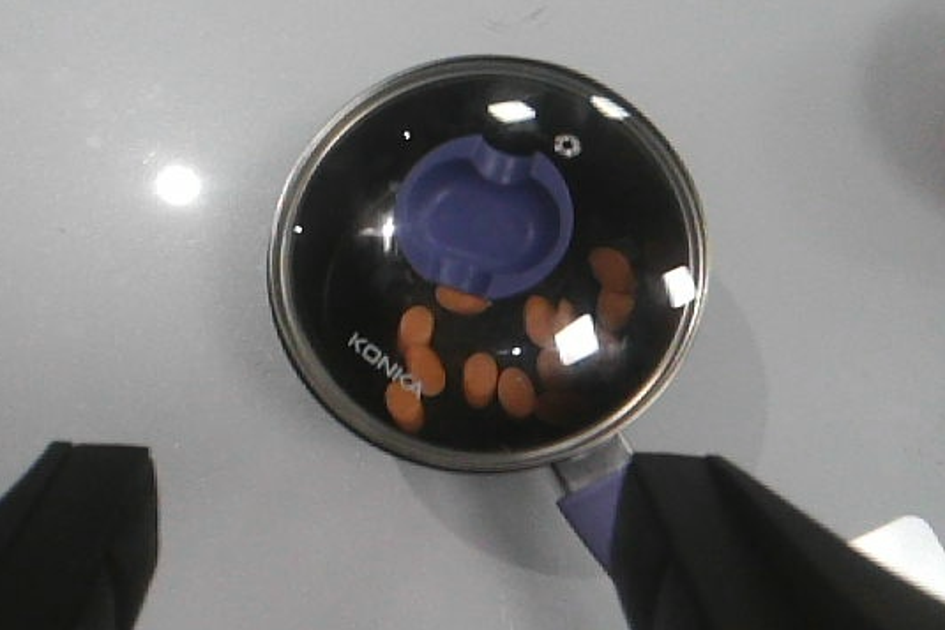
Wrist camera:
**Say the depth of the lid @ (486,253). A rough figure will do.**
Roughly 12 inches.

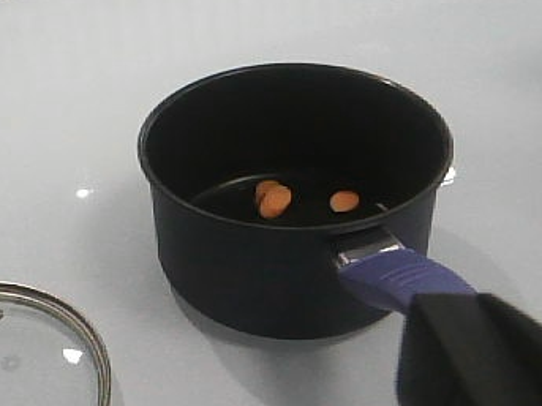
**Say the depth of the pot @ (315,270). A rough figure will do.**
Roughly 15 inches.

